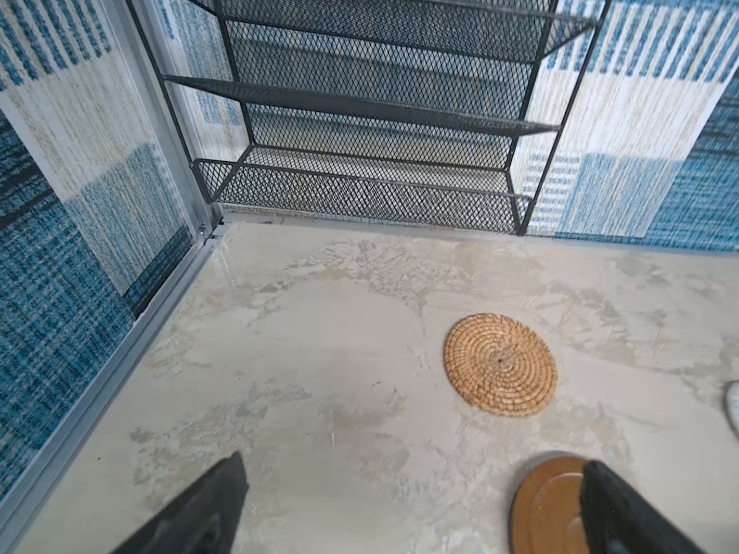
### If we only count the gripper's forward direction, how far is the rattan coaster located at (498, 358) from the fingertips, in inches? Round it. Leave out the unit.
8

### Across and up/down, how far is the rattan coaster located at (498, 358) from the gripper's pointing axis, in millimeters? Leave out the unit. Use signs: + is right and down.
(87, 126)

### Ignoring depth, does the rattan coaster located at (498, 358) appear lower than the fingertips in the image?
no

